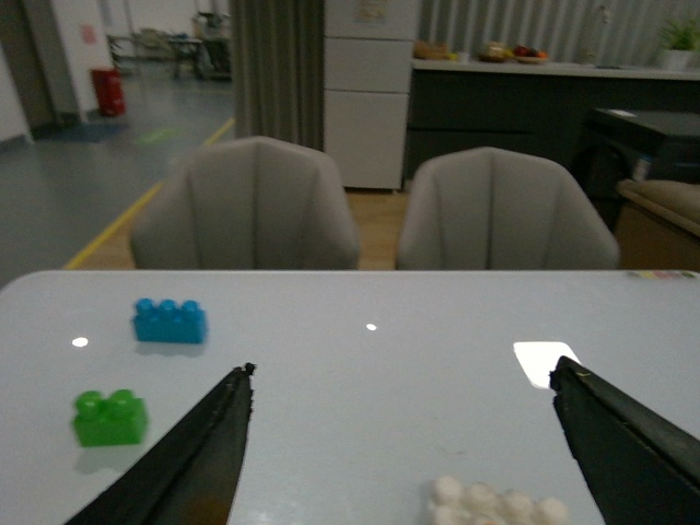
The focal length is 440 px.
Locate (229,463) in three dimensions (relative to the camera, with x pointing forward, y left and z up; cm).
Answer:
(8.6, 2.4, -3.8)

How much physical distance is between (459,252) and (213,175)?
58.2 centimetres

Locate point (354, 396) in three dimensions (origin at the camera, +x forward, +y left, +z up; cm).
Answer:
(54.5, -0.5, -15.9)

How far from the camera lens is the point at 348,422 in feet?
1.67

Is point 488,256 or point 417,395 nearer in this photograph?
point 417,395

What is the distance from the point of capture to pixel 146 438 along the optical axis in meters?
0.47

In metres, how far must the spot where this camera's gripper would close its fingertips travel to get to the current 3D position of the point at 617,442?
0.05

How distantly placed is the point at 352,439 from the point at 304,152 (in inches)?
27.21

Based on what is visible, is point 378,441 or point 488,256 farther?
point 488,256

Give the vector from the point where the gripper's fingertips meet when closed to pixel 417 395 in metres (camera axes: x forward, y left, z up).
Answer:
(0.447, -0.075, -0.137)

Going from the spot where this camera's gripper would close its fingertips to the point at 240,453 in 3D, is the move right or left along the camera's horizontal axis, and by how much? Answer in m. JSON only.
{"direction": "left", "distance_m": 0.032}

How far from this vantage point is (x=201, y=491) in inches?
2.94

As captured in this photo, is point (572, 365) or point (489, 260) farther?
point (489, 260)

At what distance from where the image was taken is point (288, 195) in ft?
3.19

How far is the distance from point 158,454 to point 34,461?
503mm

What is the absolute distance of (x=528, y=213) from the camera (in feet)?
3.28

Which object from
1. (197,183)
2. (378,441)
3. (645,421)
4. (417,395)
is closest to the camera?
(645,421)

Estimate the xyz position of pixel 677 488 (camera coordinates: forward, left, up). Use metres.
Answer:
(0.067, -0.050, -0.034)

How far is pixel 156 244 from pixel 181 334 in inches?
15.44

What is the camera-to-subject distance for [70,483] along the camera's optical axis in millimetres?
426

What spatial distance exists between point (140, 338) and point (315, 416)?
0.926 feet

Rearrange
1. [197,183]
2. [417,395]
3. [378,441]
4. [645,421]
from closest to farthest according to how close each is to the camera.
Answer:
[645,421] < [378,441] < [417,395] < [197,183]

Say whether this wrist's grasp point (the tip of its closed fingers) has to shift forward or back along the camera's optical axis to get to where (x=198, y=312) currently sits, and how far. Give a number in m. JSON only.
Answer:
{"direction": "forward", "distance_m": 0.498}

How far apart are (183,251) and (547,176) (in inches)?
33.30

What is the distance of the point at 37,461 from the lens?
0.45 metres

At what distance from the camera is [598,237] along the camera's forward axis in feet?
3.12

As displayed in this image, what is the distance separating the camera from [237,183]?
0.98 meters
